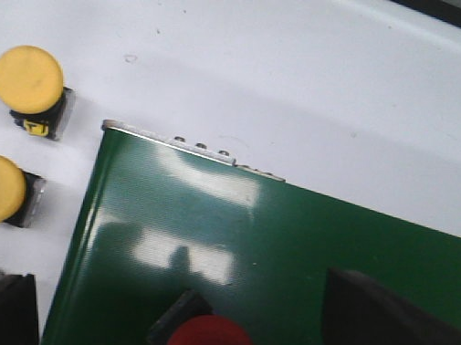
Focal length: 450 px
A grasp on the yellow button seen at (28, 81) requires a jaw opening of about 38 mm.
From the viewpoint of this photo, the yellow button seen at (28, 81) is 249 mm away.
